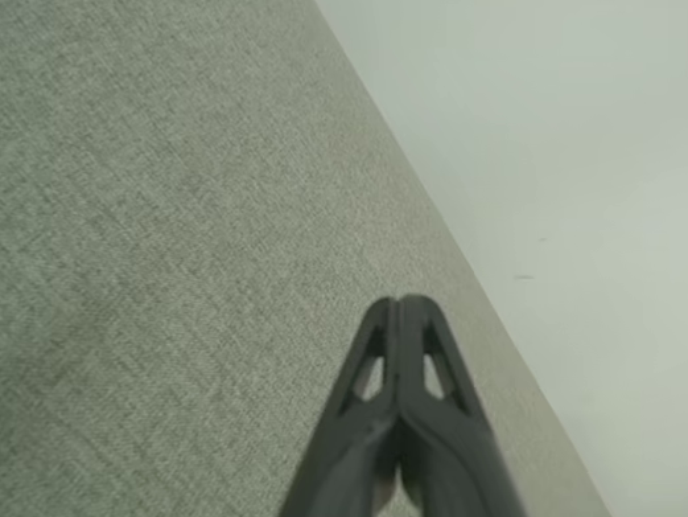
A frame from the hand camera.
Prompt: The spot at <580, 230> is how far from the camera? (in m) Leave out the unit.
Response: 0.599

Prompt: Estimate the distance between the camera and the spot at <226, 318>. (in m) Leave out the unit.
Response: 0.190

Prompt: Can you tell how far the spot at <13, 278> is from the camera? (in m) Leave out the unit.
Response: 0.141

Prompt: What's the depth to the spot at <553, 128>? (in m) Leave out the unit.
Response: 0.556

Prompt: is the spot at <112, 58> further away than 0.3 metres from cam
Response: no

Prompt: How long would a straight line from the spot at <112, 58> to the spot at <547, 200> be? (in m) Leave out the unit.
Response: 0.473

